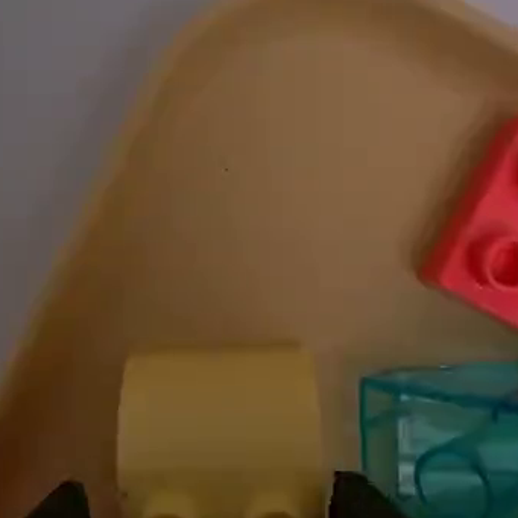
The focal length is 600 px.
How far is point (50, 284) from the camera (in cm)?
10.7
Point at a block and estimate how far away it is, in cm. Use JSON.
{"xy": [222, 477], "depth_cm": 8.0}
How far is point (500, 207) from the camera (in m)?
0.098
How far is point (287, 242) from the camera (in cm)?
10.6
